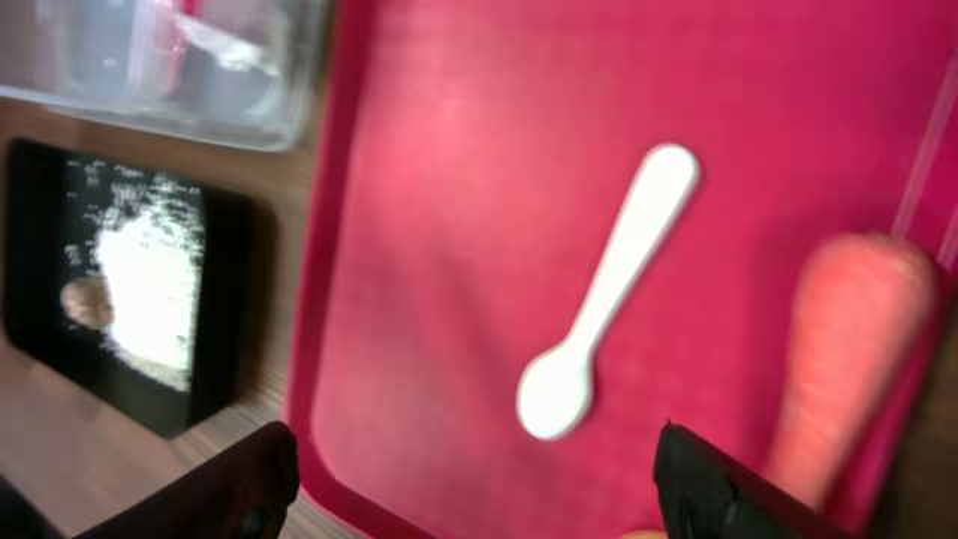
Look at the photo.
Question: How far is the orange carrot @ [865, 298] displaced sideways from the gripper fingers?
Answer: 5.3 inches to the right, approximately.

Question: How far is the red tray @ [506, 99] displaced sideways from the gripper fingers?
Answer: 0.6 inches to the right, approximately.

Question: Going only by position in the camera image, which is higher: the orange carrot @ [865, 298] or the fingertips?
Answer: In the camera image, the orange carrot @ [865, 298] appears higher than the fingertips.

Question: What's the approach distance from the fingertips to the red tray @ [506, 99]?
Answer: Approx. 7.7 inches.

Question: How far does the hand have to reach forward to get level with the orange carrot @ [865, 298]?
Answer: Roughly 3.0 inches.

